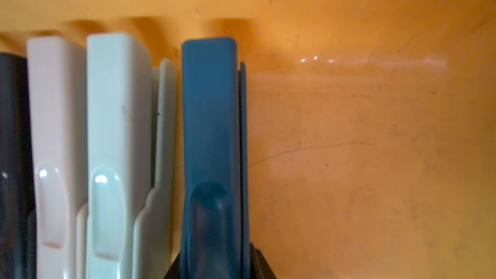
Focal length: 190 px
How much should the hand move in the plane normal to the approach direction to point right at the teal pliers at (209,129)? left: 0.6 centimeters / up: 6.2 centimeters
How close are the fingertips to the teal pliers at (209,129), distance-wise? 6.3 centimeters
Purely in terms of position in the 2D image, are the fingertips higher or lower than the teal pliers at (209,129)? lower
